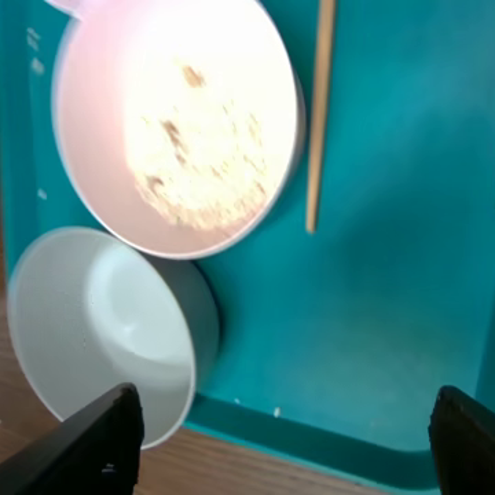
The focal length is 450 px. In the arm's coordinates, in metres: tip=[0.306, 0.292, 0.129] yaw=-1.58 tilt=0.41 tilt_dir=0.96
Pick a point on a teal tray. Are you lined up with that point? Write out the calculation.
Teal tray: pixel (381, 308)
Where the gripper would land: (378, 267)
Gap right in the image ≈ 0.003 m
Gap up in the image ≈ -0.021 m
Image right, in the arm's axes = (cos(yaw), sin(yaw)) = (cos(-1.58), sin(-1.58)) = (-0.009, -1.000)
Image up, in the arm's axes = (-sin(yaw), cos(yaw)) = (1.000, -0.009)
Move = gap right * image right + gap up * image up = 0.003 * (-0.009, -1.000) + (-0.021) * (1.000, -0.009) = (-0.021, -0.003) m
Target = tip + move = (0.306, 0.292) + (-0.021, -0.003) = (0.285, 0.289) m
Distance to move = sqrt((-0.021)^2 + (-0.003)^2) = 0.021 m
Lined up (within 0.02 m)? 0.021 >= 0.02, so no
